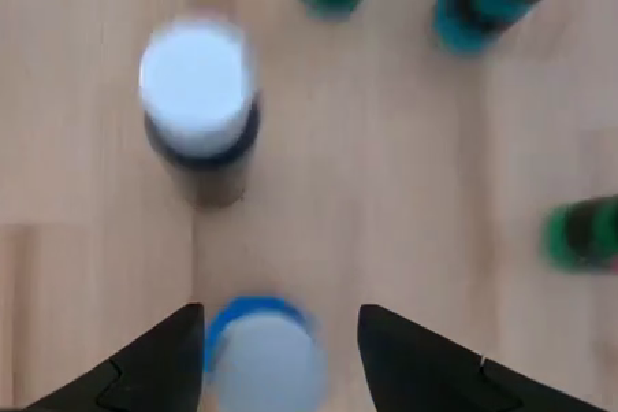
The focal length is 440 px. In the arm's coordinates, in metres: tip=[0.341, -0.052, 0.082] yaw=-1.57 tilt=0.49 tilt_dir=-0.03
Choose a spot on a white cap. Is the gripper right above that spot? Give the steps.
White cap: at (196, 62)
Spot straight below the gripper: (285, 327)
Error right in the picture ≈ -0.021 m
Error up in the picture ≈ 0.059 m
Picture right, in the arm's axes = (cos(yaw), sin(yaw)) = (cos(-1.57), sin(-1.57)) = (0.001, -1.000)
Picture up, in the arm's axes = (-sin(yaw), cos(yaw)) = (1.000, 0.001)
Move = error right × picture right + error up × picture up = -0.021 × (0.001, -1.000) + 0.059 × (1.000, 0.001) = (0.059, 0.021) m
Goal = tip + move = (0.341, -0.052) + (0.059, 0.021) = (0.400, -0.031) m
Length of the move = √(0.059² + 0.021²) = 0.063 m
Lined up (within 0.02 m)? 0.063 ≥ 0.02, so no
